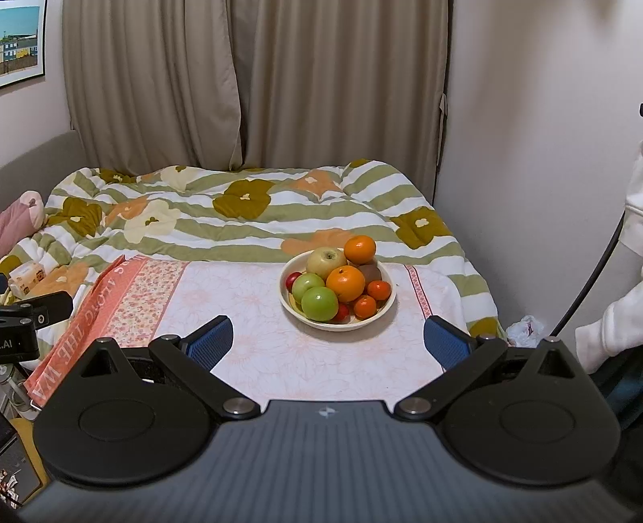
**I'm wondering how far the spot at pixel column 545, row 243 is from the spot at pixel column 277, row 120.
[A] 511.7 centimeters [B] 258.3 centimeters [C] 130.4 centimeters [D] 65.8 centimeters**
C

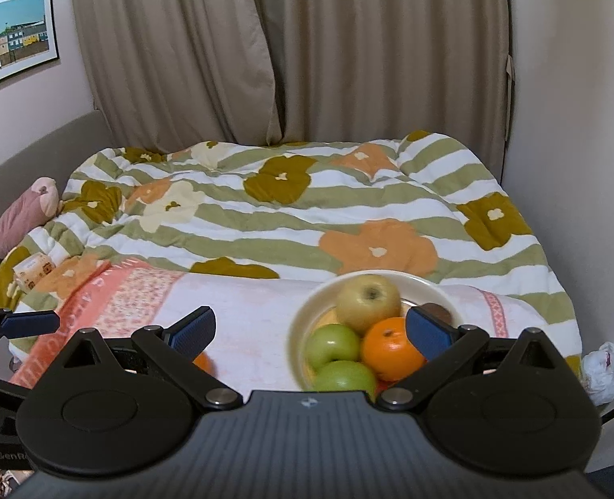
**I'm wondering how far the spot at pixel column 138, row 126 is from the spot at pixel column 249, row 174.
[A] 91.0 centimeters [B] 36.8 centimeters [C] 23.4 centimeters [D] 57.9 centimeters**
A

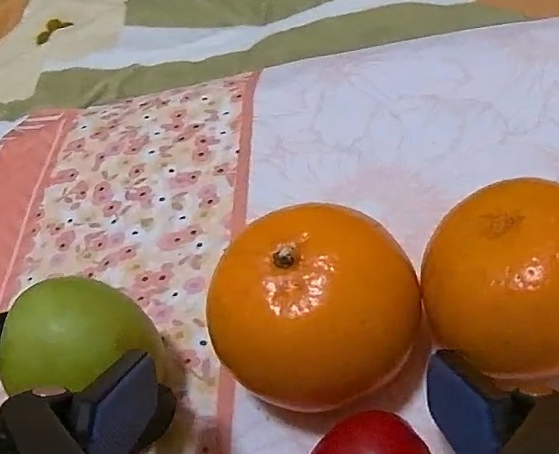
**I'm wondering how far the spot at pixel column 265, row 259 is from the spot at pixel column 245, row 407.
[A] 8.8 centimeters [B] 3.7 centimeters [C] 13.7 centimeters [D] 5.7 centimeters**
D

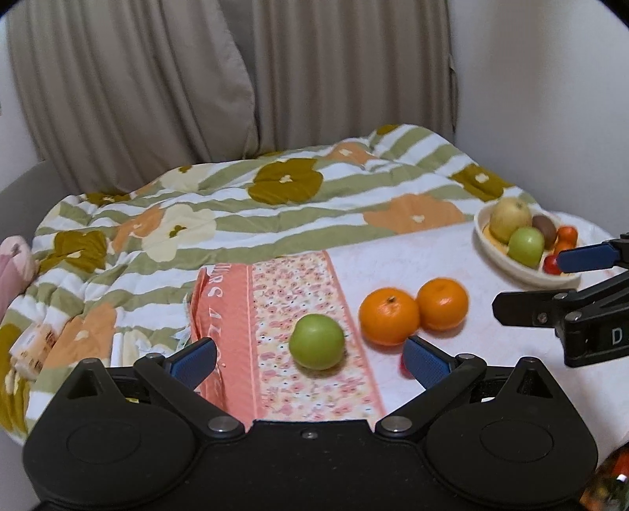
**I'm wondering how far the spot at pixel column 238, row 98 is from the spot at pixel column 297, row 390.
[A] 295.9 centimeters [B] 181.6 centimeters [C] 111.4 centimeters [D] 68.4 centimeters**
C

